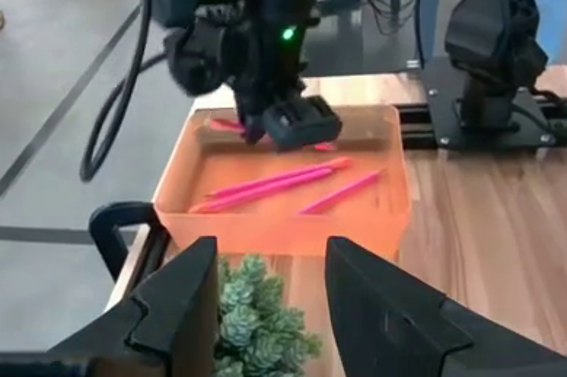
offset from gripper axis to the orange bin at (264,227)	0.017 m to the right; 0.151 m down
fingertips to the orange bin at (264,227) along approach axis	0.330 m
